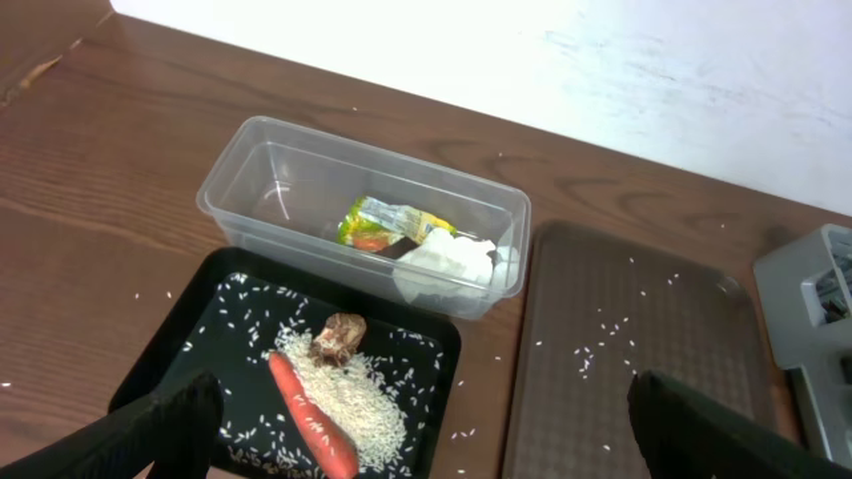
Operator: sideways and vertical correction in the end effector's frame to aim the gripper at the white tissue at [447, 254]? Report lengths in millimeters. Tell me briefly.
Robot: It's 21 mm to the right and 156 mm down.
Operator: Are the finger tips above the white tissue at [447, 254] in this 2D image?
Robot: No.
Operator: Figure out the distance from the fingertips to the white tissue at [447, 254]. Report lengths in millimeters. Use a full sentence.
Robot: The straight-line distance between the gripper tips and the white tissue at [447, 254] is 391 mm.
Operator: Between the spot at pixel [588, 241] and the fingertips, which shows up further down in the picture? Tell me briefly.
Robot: In the picture, the fingertips appear further down.
